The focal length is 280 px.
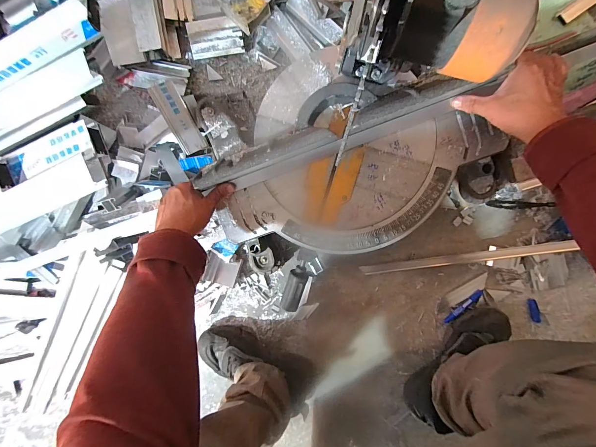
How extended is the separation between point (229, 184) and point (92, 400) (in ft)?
1.048

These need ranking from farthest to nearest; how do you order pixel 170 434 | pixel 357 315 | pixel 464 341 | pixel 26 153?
1. pixel 357 315
2. pixel 464 341
3. pixel 26 153
4. pixel 170 434

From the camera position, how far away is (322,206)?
47.5 centimetres

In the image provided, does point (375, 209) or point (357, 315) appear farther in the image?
point (357, 315)

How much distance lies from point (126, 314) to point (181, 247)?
9.7 centimetres

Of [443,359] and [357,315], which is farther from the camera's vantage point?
[357,315]

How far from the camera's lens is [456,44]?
0.630 feet

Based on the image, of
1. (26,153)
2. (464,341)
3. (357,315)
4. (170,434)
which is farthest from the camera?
(357,315)

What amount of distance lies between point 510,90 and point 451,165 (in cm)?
12.1

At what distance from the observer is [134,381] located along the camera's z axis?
0.255 metres

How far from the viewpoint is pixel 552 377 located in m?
0.256

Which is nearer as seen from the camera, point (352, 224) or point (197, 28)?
point (352, 224)

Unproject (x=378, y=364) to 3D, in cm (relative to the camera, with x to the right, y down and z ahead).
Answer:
(18.3, 31.9, 64.0)

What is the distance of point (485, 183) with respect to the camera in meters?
0.497

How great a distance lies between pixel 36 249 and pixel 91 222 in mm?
140

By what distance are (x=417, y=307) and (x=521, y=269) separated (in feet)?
0.731

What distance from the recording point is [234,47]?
1.825 ft

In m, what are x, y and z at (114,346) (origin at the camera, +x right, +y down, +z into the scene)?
(-0.173, 0.116, 0.273)

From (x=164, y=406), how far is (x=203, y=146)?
1.489 ft

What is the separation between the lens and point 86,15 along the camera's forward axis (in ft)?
1.242

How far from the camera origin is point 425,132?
438mm

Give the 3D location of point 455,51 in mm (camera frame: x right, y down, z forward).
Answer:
(113, -123, 195)

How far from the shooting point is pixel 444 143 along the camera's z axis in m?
0.437
